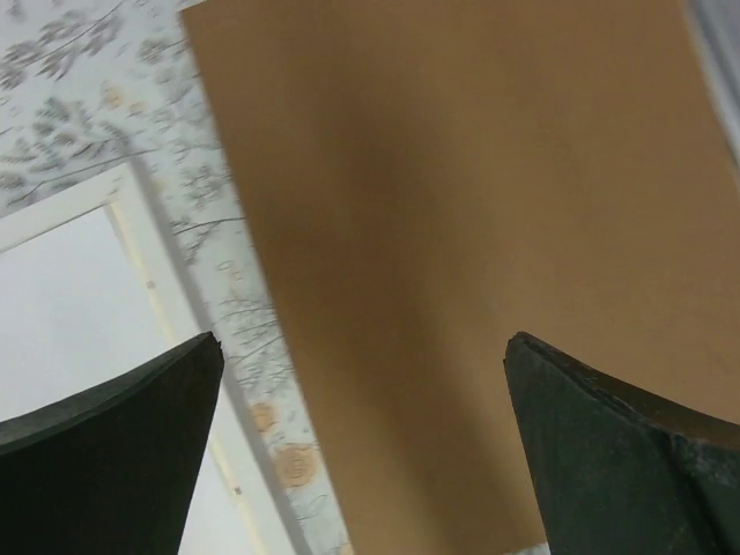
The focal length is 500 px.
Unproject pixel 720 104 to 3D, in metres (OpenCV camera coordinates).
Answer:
(0.222, -0.110, 0.318)

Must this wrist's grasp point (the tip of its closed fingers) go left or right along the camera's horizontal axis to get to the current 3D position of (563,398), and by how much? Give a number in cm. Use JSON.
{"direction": "right", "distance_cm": 4.3}

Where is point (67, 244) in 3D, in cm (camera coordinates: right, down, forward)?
(-19.6, -2.1, 32.0)

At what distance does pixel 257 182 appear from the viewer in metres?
0.327

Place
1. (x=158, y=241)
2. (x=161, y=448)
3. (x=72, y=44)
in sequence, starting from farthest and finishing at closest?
(x=72, y=44) → (x=158, y=241) → (x=161, y=448)

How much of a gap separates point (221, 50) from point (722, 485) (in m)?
0.347

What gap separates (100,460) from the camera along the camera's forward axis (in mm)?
82

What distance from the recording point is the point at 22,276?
0.321 meters

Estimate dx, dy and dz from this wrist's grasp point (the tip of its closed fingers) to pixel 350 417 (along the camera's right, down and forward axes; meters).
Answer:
(-0.010, 0.072, 0.178)

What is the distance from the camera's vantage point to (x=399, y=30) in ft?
1.051

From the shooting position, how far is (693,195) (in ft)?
1.030

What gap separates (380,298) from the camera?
1.065 feet

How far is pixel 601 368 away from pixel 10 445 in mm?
322

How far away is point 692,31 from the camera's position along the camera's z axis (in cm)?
31.3

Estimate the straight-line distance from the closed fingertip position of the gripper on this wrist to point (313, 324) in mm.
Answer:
181

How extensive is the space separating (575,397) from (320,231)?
0.797ft

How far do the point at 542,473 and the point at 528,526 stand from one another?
0.243 metres

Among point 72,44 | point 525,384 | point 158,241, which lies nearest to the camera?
point 525,384

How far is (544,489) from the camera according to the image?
0.388 feet

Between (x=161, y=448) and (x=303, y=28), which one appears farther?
(x=303, y=28)

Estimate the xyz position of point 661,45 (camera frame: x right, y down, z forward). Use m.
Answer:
(0.182, -0.145, 0.313)

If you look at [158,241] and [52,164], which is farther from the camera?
[52,164]

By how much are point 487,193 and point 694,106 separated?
13.8 cm

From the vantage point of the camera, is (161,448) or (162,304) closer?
(161,448)

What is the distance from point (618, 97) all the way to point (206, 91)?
0.264 meters

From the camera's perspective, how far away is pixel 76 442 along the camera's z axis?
0.076 metres

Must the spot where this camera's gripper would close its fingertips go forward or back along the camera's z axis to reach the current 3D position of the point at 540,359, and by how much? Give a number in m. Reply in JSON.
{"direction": "back", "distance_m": 0.028}
